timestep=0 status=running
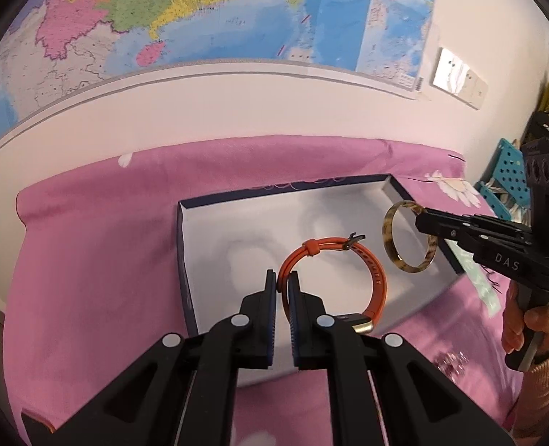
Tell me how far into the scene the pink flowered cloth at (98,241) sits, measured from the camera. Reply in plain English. Looking through the camera, the pink flowered cloth at (98,241) is about 210 mm away.
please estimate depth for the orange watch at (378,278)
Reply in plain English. The camera is separated from the orange watch at (378,278) by 130 mm.
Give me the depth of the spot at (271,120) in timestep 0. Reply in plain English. From the lens, the spot at (271,120) in timestep 0 is about 291 mm away.
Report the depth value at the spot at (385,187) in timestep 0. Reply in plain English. The camera sees the spot at (385,187) in timestep 0 at a depth of 313 mm.
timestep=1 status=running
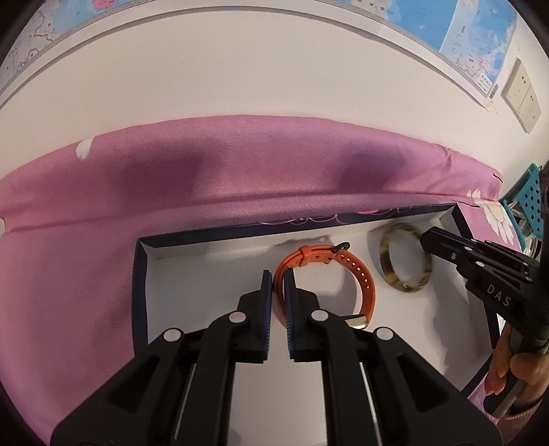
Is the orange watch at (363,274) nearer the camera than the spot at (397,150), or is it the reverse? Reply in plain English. Of the orange watch at (363,274) and the spot at (397,150), the camera is closer to the orange watch at (363,274).
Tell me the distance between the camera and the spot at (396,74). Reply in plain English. The spot at (396,74) is at a depth of 137 mm.
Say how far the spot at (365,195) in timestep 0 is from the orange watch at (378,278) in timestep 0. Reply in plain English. The segment joining the spot at (365,195) in timestep 0 and the orange watch at (378,278) in timestep 0 has a length of 199 mm.
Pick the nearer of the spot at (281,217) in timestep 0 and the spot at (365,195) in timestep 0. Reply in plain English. Between the spot at (281,217) in timestep 0 and the spot at (365,195) in timestep 0, the one more in the foreground is the spot at (281,217) in timestep 0.
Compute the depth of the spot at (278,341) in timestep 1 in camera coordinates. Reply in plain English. The distance between the camera and the spot at (278,341) in timestep 1 comes out to 117 mm.
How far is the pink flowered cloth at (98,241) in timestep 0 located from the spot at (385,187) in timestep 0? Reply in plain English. The distance of the pink flowered cloth at (98,241) in timestep 0 from the spot at (385,187) in timestep 0 is about 413 mm.
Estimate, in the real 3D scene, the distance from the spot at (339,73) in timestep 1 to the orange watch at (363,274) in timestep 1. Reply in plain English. The distance separating the spot at (339,73) in timestep 1 and the orange watch at (363,274) in timestep 1 is roughly 163 mm.
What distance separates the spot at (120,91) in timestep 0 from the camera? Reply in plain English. The distance between the camera and the spot at (120,91) in timestep 0 comes out to 192 mm.
